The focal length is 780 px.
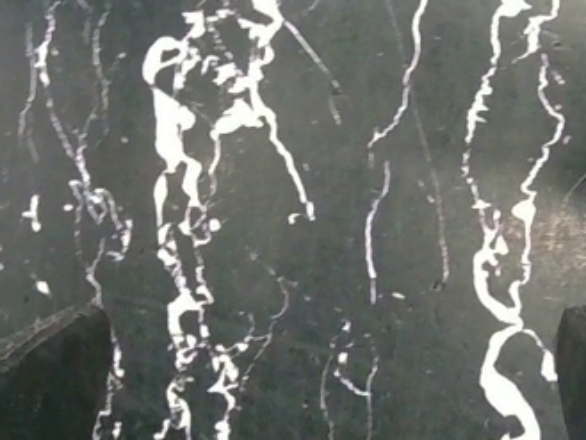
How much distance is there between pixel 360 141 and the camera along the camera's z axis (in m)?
0.277

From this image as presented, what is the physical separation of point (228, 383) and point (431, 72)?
156 millimetres

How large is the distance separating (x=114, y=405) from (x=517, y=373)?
0.186 m

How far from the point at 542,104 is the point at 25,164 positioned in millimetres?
221

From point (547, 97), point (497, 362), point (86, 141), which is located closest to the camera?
point (547, 97)

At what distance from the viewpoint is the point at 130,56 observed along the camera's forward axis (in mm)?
311

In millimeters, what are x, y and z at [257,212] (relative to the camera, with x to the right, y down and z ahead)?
(-13, -3, 303)

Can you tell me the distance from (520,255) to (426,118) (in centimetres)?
5.8

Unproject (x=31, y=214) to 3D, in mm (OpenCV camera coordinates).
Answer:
(-114, -2, 353)

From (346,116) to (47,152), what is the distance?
0.455 feet

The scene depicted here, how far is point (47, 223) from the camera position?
35.0 centimetres

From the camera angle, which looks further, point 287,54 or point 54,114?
point 54,114

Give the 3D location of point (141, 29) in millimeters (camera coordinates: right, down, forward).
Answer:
(-57, -73, 306)

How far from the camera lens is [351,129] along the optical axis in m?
0.278

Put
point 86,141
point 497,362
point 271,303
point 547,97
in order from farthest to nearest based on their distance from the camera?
point 86,141, point 271,303, point 497,362, point 547,97

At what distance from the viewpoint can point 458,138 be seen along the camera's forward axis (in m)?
0.261

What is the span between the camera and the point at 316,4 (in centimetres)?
27.3

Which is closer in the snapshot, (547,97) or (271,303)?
(547,97)

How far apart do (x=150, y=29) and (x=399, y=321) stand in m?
0.147

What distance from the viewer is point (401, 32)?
0.262m

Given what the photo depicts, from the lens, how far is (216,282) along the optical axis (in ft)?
1.046

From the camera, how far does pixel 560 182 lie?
0.250m

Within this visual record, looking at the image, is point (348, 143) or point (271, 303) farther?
point (271, 303)
